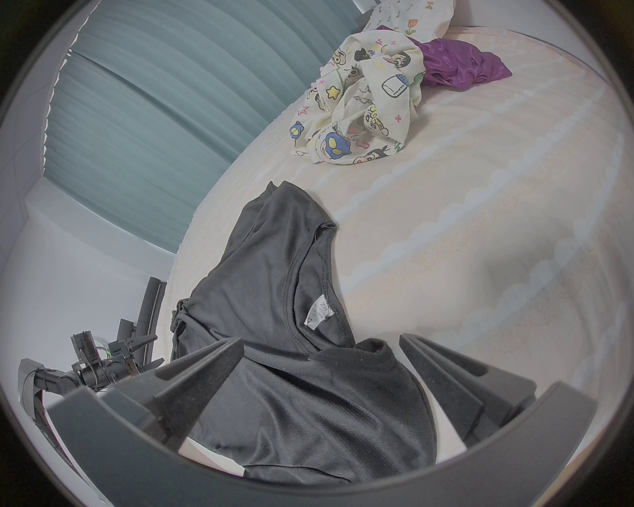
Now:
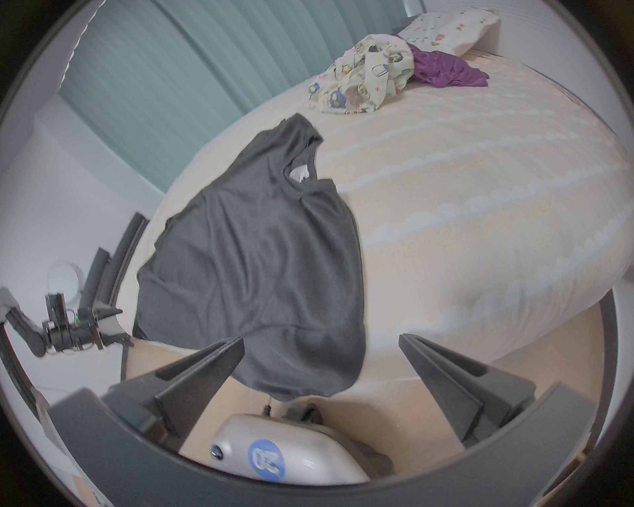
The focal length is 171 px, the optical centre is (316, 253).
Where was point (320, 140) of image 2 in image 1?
[333, 227]
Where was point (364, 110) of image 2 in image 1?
[381, 153]
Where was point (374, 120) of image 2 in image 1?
[408, 176]
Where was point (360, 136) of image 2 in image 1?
[399, 219]
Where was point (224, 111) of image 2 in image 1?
[210, 164]
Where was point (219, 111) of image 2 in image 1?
[206, 164]
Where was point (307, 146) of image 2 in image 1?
[316, 240]
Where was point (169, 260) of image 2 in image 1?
hidden
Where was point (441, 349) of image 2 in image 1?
on the gripper
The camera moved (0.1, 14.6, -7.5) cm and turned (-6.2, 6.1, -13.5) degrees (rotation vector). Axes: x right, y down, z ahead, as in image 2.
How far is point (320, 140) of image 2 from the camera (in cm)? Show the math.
Same point in image 1: (333, 227)
Lens distortion: too large to triangulate
Estimated depth ≈ 25.7 cm
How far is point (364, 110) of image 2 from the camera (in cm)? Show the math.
Same point in image 1: (381, 153)
Lens distortion: too large to triangulate
Estimated depth ≈ 26.0 cm
